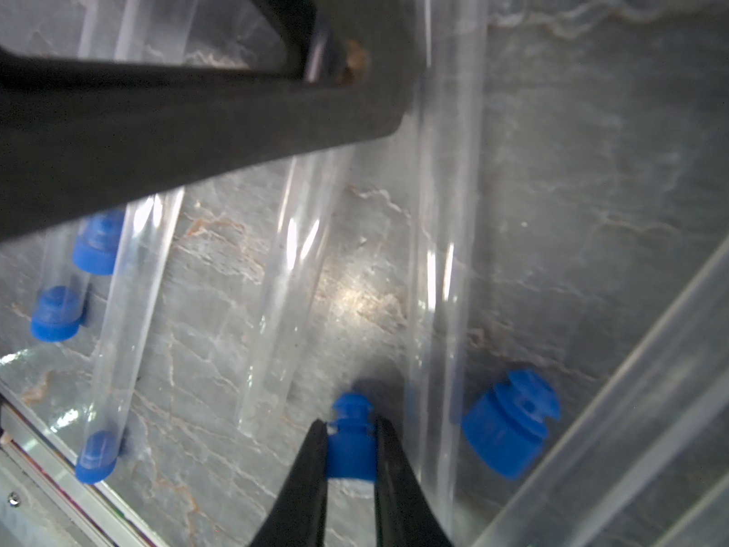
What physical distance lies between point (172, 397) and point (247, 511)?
0.054 metres

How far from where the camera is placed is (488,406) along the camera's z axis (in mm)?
79

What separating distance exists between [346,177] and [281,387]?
70mm

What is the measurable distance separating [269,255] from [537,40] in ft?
0.270

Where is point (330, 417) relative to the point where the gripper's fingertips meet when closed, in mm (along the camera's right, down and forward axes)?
(-7, -4, 7)

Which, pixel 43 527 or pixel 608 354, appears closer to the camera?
pixel 608 354

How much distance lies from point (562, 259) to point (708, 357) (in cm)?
3.4

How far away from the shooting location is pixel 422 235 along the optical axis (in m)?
0.080

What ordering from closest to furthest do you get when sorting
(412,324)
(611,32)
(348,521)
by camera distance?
(611,32)
(412,324)
(348,521)

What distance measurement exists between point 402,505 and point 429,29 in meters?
0.096

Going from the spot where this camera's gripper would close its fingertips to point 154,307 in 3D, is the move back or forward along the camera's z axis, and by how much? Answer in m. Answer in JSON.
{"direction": "forward", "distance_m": 0.019}

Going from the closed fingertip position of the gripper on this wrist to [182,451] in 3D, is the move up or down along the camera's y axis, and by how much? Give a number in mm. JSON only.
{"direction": "down", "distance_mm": 24}

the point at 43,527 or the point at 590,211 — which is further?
the point at 43,527

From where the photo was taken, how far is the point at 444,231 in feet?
0.256

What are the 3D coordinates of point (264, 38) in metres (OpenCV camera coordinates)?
(-0.027, -0.058, 0.079)

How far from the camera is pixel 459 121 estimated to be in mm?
71

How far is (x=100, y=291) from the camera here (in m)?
0.124

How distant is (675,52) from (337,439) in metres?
0.107

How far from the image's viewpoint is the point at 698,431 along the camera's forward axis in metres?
0.074

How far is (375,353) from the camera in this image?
9.2cm

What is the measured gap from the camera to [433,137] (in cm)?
7.4

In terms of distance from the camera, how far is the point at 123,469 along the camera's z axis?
150 mm

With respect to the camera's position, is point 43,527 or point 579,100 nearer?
point 579,100

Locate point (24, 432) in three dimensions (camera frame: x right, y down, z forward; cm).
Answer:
(-21.2, 9.2, 18.1)

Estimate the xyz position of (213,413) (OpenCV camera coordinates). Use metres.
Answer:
(-0.060, 0.052, 0.120)

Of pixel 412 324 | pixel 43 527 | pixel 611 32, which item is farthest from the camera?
pixel 43 527

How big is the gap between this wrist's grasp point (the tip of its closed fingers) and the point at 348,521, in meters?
0.038
